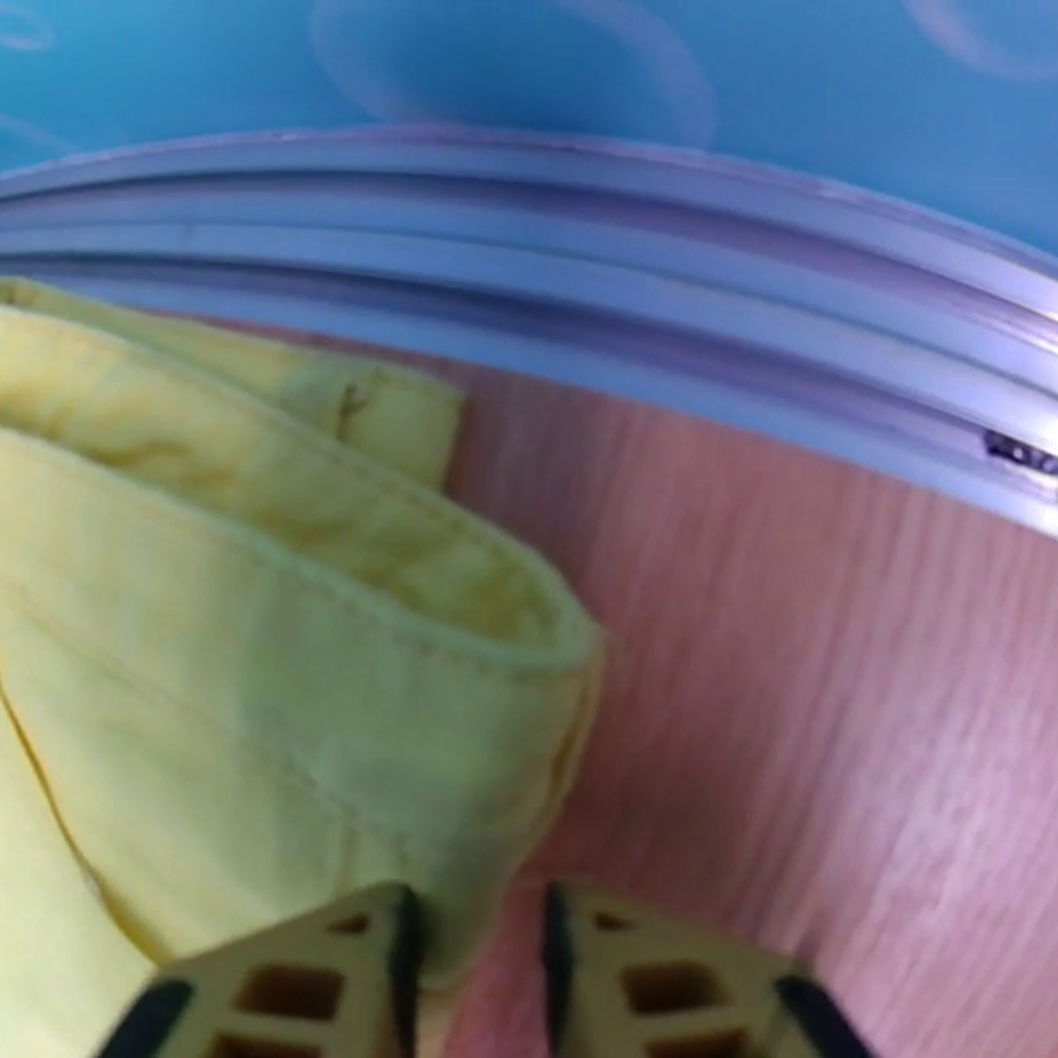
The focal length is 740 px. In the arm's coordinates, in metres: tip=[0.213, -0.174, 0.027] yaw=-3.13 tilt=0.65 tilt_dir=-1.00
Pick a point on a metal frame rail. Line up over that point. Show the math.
Metal frame rail: pixel (550, 192)
Going straight down, the gripper lands at: (508, 904)
Gap right in the image ≈ -0.011 m (measured parallel to the ground, though from here the point appears right of the landing spot)
Gap up in the image ≈ 0.139 m
Image right, in the arm's axes = (cos(yaw), sin(yaw)) = (cos(-3.13), sin(-3.13)) = (-1.000, -0.012)
Image up, in the arm's axes = (-sin(yaw), cos(yaw)) = (0.012, -1.000)
Move = gap right × image right + gap up × image up = -0.011 × (-1.000, -0.012) + 0.139 × (0.012, -1.000) = (0.013, -0.139) m
New position = tip + move = (0.213, -0.174) + (0.013, -0.139) = (0.226, -0.313) m
Distance to move = √(0.013² + (-0.139)²) = 0.140 m
Lined up already (within 0.02 m)? 0.140 ≥ 0.02, so no
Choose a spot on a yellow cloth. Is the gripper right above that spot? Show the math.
Yellow cloth: pixel (202, 663)
Going straight down, the gripper lands at: (508, 904)
Gap right in the image ≈ -0.051 m
Gap up in the image ≈ 0.032 m
Image right, in the arm's axes = (cos(yaw), sin(yaw)) = (cos(-3.13), sin(-3.13)) = (-1.000, -0.012)
Image up, in the arm's axes = (-sin(yaw), cos(yaw)) = (0.012, -1.000)
Move = gap right × image right + gap up × image up = -0.051 × (-1.000, -0.012) + 0.032 × (0.012, -1.000) = (0.051, -0.031) m
New position = tip + move = (0.213, -0.174) + (0.051, -0.031) = (0.264, -0.205) m
Distance to move = √(0.051² + (-0.031)²) = 0.060 m
Lined up (within 0.02 m)? 0.060 ≥ 0.02, so no
